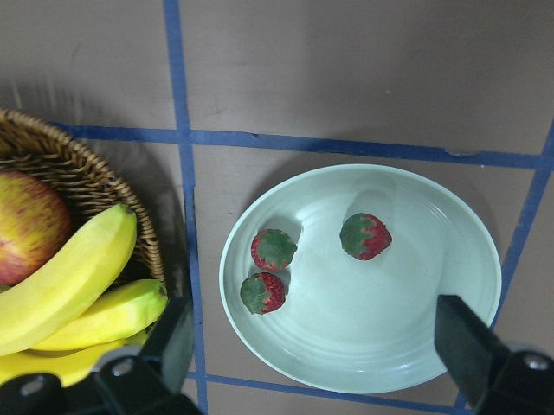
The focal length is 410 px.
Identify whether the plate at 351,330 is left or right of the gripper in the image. Right
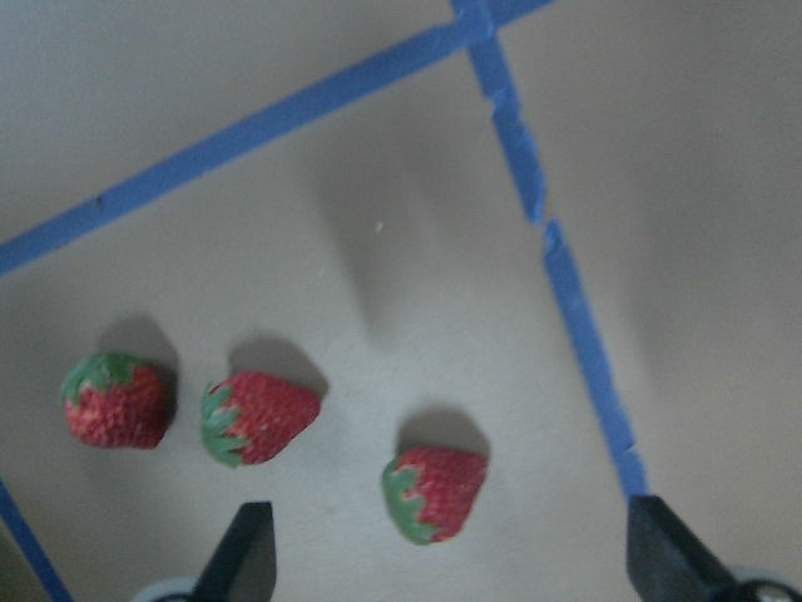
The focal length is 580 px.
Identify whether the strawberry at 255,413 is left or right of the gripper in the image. Left
